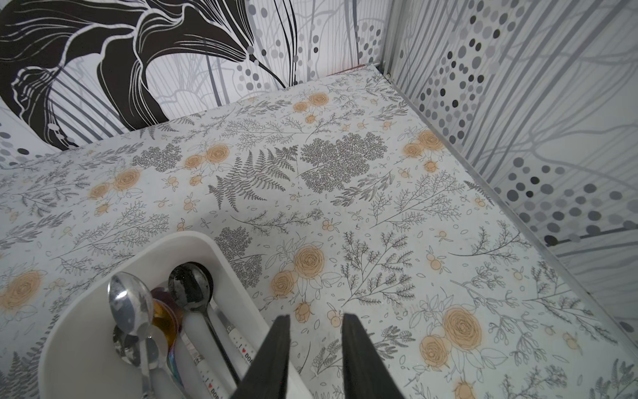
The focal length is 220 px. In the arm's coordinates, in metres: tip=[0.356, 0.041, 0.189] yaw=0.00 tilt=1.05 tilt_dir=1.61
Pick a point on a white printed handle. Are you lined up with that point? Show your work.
White printed handle: at (244, 348)
Going straight down, the gripper lands at: (328, 346)
Offset right in the picture ≈ -0.087 m
Offset up in the picture ≈ -0.002 m
Picture right, in the arm's axes = (cos(yaw), sin(yaw)) = (cos(0.00), sin(0.00)) = (1.000, 0.000)
Picture up, in the arm's axes = (-sin(yaw), cos(yaw)) = (0.000, 1.000)
Move = offset right · picture right + offset up · picture up = -0.087 · (1.000, 0.000) + (-0.002) · (0.000, 1.000) = (-0.087, -0.002) m
Goal = tip + move = (0.356, 0.041) + (-0.087, -0.002) = (0.269, 0.039) m
Length of the move = √((-0.087)² + (-0.002)²) = 0.087 m
Lined up (within 0.02 m)? 0.087 ≥ 0.02, so no
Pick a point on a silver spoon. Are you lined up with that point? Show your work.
Silver spoon: at (129, 294)
Going straight down, the gripper lands at: (328, 346)
Offset right in the picture ≈ -0.174 m
Offset up in the picture ≈ 0.033 m
Picture right, in the arm's axes = (cos(yaw), sin(yaw)) = (cos(0.00), sin(0.00)) = (1.000, 0.000)
Picture up, in the arm's axes = (-sin(yaw), cos(yaw)) = (0.000, 1.000)
Move = offset right · picture right + offset up · picture up = -0.174 · (1.000, 0.000) + 0.033 · (0.000, 1.000) = (-0.174, 0.033) m
Goal = tip + move = (0.356, 0.041) + (-0.174, 0.033) = (0.182, 0.074) m
Length of the move = √((-0.174)² + 0.033²) = 0.177 m
Lined up (within 0.02 m)? 0.177 ≥ 0.02, so no
